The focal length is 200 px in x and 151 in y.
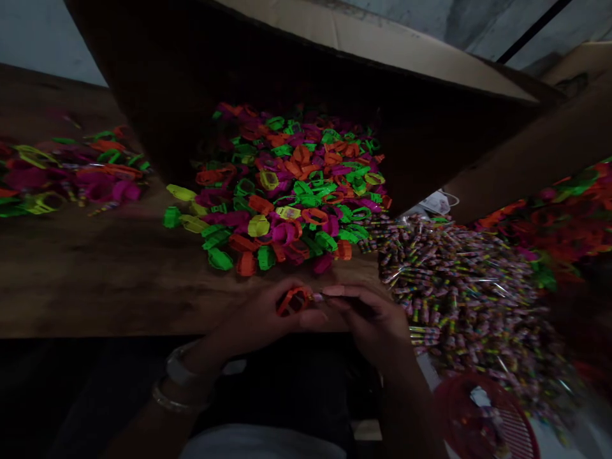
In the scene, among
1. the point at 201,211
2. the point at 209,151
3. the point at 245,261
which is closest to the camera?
the point at 245,261

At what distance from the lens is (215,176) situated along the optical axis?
1.489 feet

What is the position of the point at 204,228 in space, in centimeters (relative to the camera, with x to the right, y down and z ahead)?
(-19.1, -0.2, 37.7)

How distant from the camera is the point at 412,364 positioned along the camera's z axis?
198 mm

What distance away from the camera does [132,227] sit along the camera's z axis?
371 millimetres

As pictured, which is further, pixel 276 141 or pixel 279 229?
pixel 276 141

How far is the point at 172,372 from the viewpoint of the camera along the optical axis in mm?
180

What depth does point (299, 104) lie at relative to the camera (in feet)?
2.027

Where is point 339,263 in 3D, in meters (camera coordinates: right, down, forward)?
(0.071, 0.097, 0.428)

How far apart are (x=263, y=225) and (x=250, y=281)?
0.137 meters

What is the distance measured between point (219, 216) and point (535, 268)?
2.669 ft

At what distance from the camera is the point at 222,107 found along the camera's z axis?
55.3 centimetres

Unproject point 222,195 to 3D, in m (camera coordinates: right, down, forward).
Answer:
(-0.174, -0.094, 0.416)

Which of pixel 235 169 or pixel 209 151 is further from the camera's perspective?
pixel 209 151

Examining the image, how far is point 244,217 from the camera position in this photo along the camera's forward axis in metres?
0.396

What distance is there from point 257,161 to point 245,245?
272 millimetres

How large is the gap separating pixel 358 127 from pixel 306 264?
0.621m

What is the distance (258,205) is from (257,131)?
28.2 centimetres

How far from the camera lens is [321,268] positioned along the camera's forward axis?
387mm

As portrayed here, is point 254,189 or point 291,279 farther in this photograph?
point 254,189

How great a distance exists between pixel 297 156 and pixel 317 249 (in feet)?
1.032

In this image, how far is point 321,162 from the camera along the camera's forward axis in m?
0.542

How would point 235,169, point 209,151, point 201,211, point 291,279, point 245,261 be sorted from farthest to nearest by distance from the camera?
point 209,151
point 235,169
point 201,211
point 245,261
point 291,279
